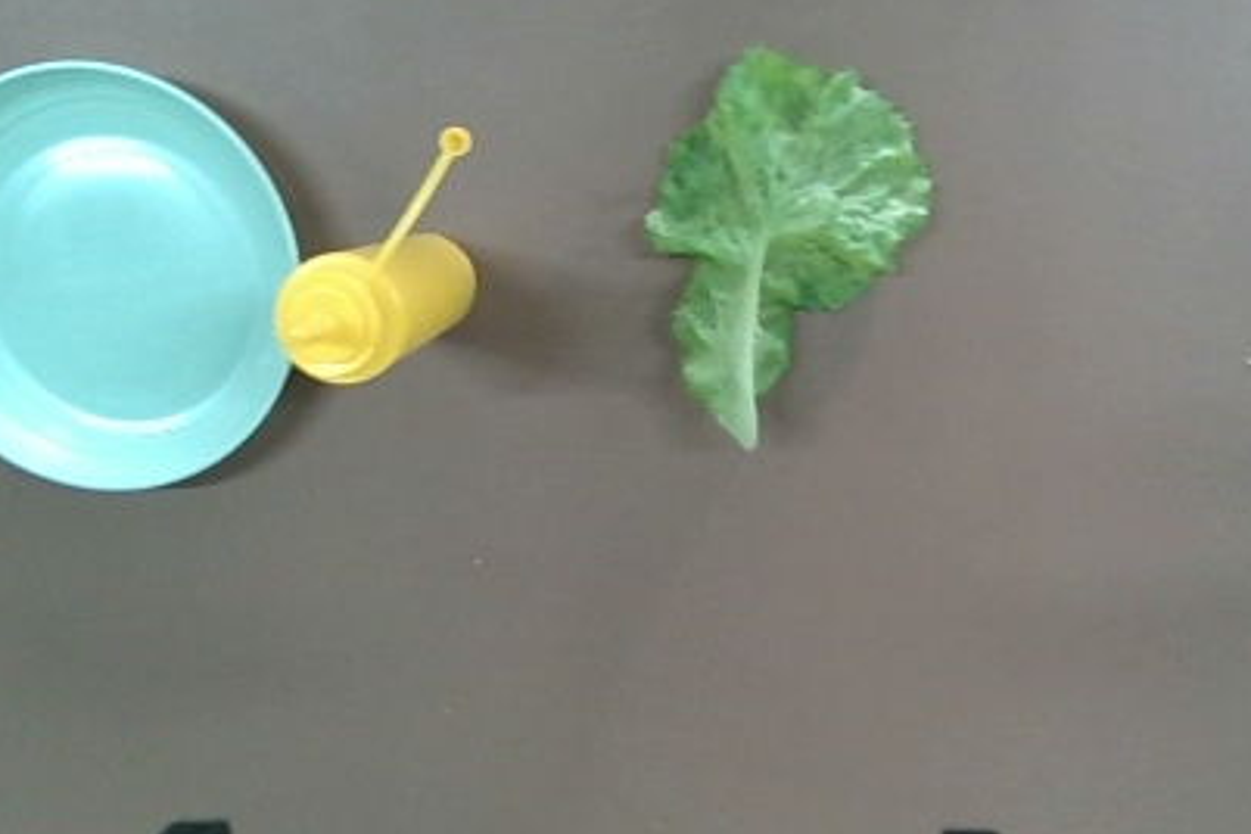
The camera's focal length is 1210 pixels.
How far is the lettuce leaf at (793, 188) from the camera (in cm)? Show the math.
True span ≈ 14.1 cm
Edge pixels: (677, 341), (870, 89)
Span in the image = √((870 - 677)² + (341 - 89)²) = 317 px
Depth = focal length · true span / span in the image = 1210 · 14.1 / 317 = 53.8 cm
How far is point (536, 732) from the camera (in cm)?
61.7
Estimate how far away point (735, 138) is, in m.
0.53
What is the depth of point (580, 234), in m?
0.56
